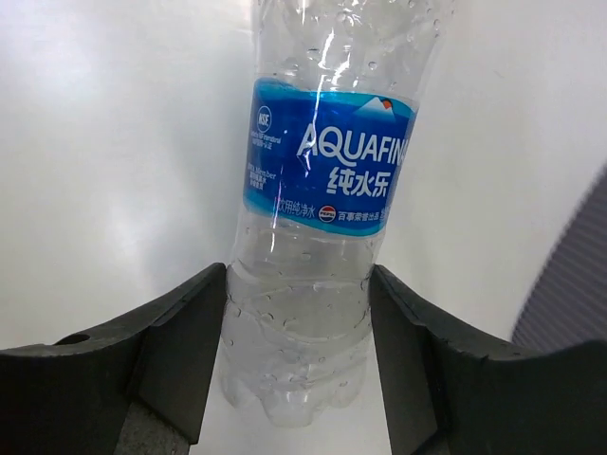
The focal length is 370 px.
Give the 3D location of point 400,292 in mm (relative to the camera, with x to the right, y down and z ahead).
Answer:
(26, 20, 110)

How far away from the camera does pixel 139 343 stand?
0.074 m

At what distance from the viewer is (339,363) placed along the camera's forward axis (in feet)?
0.472

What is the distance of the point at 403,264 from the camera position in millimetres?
209

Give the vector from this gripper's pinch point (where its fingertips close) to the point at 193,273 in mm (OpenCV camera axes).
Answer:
(-56, 6, 45)

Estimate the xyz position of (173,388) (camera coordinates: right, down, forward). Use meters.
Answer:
(-0.034, 0.039, 0.089)

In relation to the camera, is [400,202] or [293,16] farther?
[400,202]

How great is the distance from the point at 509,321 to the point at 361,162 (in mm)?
185

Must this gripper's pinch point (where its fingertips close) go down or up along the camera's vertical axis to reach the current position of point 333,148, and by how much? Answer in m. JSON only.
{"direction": "up", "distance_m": 0.042}

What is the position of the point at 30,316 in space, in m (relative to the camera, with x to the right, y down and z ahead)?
(-0.146, 0.047, 0.191)

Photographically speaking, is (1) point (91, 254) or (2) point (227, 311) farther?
(1) point (91, 254)

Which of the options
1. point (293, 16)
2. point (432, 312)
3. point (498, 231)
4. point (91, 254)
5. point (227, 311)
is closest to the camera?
point (432, 312)

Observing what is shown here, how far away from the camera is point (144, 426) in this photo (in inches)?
2.95

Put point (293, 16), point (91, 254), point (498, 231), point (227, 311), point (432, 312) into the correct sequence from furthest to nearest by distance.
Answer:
point (498, 231)
point (91, 254)
point (227, 311)
point (293, 16)
point (432, 312)

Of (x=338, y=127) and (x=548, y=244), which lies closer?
(x=338, y=127)

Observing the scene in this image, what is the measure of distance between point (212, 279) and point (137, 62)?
0.322 ft

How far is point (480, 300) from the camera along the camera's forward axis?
227 mm

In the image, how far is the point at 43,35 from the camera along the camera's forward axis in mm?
145

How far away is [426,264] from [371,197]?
10.5 cm

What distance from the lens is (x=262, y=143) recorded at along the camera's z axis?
117mm

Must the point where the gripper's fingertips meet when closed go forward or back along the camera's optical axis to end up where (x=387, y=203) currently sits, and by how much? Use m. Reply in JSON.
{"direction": "back", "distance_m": 0.019}

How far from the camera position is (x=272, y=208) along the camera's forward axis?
120 millimetres

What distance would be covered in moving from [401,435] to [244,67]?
5.78 inches

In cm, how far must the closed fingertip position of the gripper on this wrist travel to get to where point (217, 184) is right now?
6.2

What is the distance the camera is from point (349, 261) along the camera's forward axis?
0.423 feet

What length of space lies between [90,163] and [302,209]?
0.362 feet
